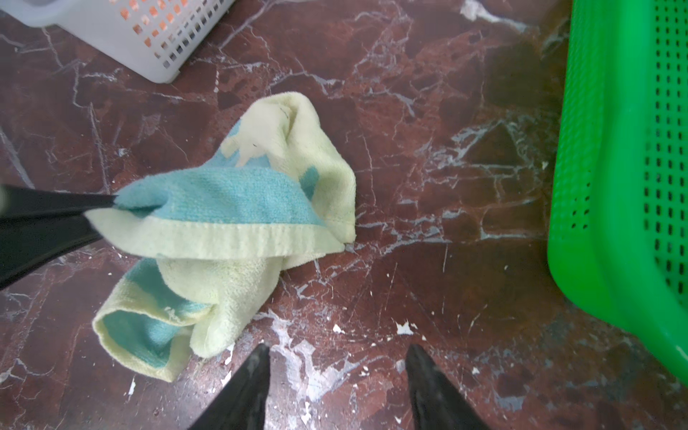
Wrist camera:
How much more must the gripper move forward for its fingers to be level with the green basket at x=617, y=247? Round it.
1 cm
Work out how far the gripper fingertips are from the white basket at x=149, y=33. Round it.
30 cm
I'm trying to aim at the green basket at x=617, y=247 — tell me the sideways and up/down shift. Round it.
right 10 cm; up 4 cm
